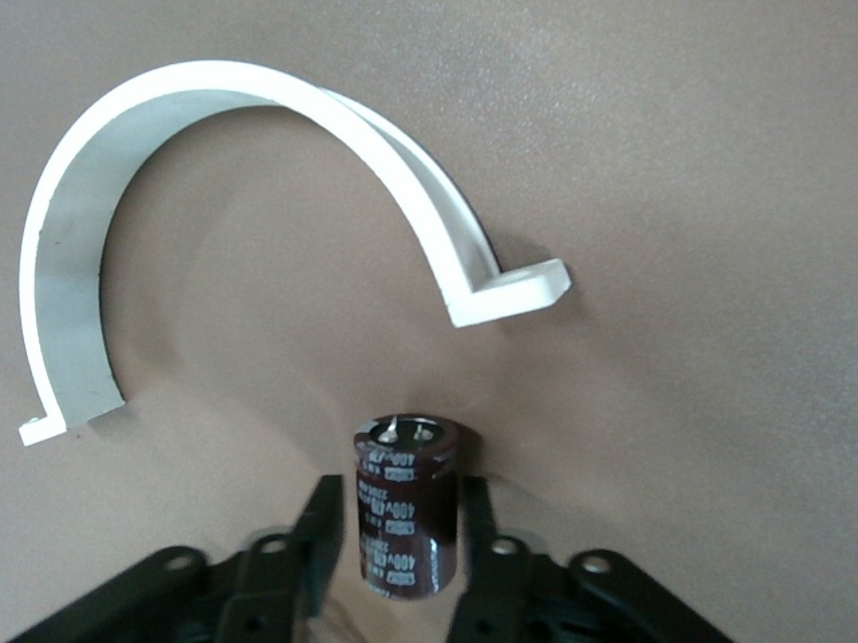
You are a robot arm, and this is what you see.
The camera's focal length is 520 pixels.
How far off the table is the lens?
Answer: 14.4 cm
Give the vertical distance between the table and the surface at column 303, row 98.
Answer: 2.3 cm
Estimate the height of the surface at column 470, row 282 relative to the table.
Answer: 2.2 cm
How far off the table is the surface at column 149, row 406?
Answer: 0.0 cm
